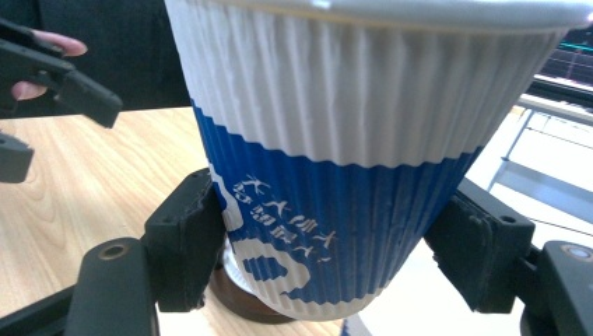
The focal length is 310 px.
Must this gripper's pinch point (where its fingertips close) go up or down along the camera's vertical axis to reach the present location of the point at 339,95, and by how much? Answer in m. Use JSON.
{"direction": "up", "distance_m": 0.017}

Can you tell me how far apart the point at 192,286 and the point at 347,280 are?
0.036 m

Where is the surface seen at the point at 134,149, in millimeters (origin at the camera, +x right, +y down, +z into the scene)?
(-224, -26, 421)

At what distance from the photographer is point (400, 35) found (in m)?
0.038

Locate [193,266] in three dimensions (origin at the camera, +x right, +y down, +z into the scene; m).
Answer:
(-0.023, 0.022, 0.068)

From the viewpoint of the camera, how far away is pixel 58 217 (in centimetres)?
28.0

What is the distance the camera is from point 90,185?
33.2 cm

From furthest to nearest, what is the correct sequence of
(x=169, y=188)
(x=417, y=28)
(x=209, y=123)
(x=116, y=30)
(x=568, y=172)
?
(x=568, y=172) → (x=116, y=30) → (x=169, y=188) → (x=209, y=123) → (x=417, y=28)

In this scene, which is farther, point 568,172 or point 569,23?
point 568,172

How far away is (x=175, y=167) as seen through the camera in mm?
401

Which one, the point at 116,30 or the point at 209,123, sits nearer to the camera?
the point at 209,123

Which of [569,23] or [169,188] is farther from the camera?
[169,188]

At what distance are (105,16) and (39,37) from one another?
1.019m

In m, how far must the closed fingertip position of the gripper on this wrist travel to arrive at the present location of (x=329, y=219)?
0.053

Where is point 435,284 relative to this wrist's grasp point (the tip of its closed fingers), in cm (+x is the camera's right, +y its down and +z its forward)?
(13.2, 11.1, 19.2)

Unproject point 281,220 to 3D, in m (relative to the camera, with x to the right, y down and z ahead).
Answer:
(-0.003, 0.011, 0.062)

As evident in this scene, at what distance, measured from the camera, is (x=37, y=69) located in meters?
0.197

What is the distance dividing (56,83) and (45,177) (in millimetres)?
176

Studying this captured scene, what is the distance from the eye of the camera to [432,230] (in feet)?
0.285

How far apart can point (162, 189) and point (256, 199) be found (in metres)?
0.325

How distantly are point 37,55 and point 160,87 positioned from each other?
117.5cm

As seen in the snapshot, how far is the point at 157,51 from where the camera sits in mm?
1203

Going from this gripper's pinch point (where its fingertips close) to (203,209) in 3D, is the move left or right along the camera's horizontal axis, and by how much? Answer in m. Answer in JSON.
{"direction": "left", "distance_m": 0.031}

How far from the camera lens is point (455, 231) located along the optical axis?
0.078 meters

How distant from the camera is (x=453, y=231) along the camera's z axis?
7.8 centimetres

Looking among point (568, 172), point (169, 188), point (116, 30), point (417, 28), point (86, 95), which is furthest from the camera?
point (568, 172)

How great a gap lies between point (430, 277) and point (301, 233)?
29.9 cm
